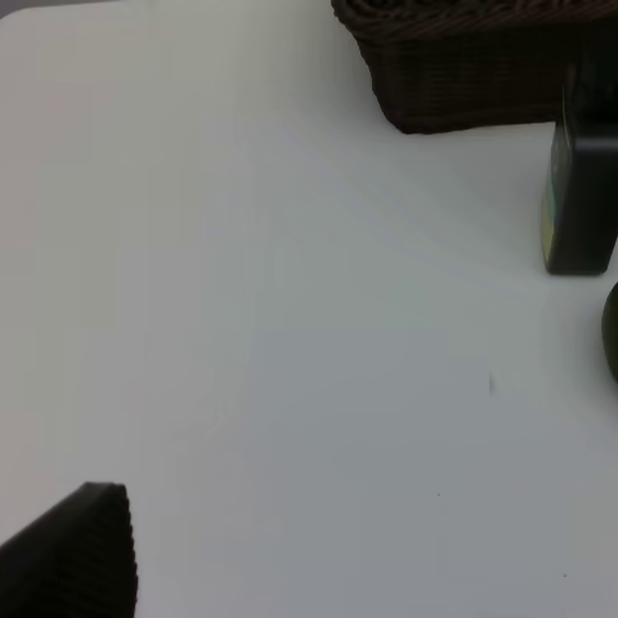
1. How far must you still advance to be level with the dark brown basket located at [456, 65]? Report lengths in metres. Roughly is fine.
0.38 m
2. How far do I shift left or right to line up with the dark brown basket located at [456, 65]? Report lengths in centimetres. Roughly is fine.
5 cm to the right
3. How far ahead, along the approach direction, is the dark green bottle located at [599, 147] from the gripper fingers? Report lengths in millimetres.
266 mm
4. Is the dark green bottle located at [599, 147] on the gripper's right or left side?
right
